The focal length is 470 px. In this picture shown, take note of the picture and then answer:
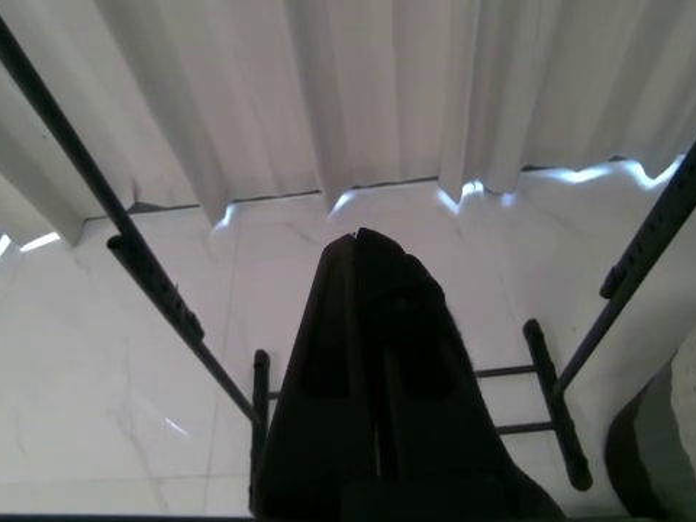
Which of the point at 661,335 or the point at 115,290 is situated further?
the point at 115,290

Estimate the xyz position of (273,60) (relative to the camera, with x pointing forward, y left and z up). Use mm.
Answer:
(1193, 192, 515)

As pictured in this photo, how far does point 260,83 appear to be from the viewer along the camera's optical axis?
49.10 inches

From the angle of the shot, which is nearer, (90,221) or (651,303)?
(651,303)

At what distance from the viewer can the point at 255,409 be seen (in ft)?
3.832

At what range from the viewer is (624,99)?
1354 mm

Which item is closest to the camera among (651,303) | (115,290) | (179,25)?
(179,25)

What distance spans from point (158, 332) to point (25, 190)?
642 millimetres

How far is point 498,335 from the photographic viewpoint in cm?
126.8

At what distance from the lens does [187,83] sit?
1.241 metres

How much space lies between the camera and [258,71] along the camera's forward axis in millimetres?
1218

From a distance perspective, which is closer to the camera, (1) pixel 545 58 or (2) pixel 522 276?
(1) pixel 545 58

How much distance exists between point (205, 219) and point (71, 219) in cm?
48.1

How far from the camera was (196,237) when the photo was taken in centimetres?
156.2

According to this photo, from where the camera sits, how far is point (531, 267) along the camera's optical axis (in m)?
1.384

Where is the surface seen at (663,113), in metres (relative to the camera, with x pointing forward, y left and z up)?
(1.386, -0.896, 0.420)

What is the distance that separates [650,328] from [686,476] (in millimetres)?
554

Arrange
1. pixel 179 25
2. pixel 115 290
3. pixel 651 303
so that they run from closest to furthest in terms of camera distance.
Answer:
1. pixel 179 25
2. pixel 651 303
3. pixel 115 290

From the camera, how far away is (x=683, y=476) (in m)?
0.772

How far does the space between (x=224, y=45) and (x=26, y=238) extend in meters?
1.056

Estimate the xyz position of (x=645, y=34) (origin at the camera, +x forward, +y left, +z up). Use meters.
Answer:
(1.187, -0.726, 0.555)

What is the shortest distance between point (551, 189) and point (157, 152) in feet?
4.137

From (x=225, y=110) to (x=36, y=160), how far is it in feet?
2.148
